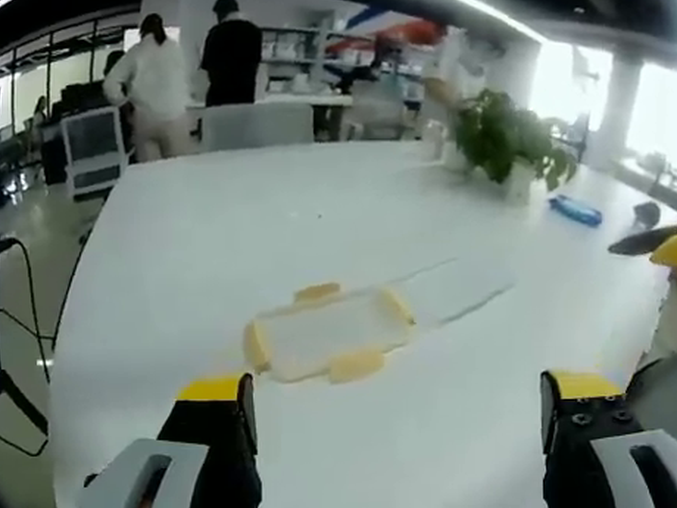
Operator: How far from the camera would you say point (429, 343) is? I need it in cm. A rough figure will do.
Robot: About 36 cm.
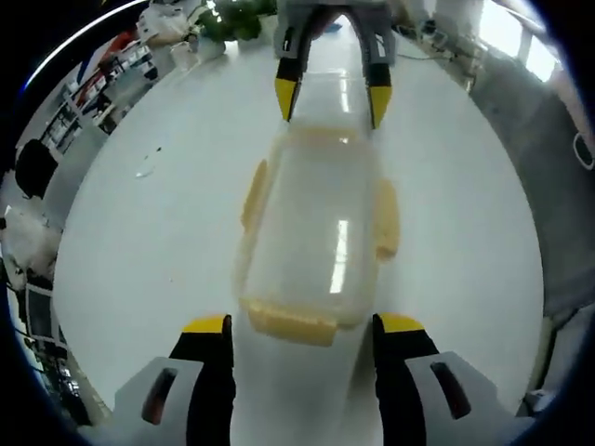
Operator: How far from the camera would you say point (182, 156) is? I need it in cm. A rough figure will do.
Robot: About 24 cm.
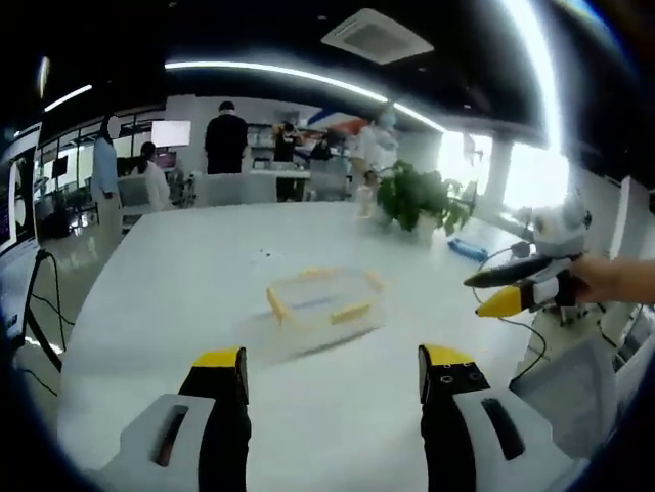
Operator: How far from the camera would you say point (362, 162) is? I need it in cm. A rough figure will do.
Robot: About 146 cm.
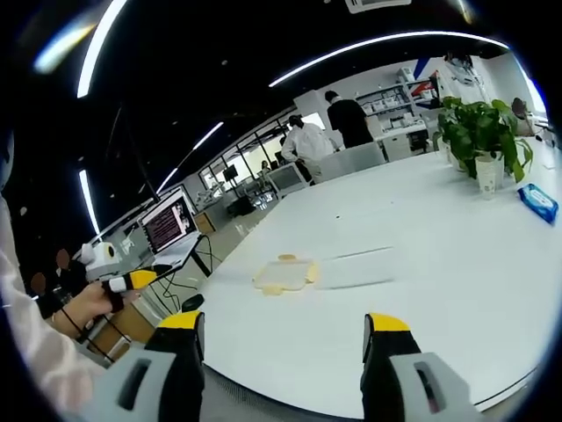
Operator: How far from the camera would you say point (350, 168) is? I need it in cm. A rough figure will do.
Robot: About 113 cm.
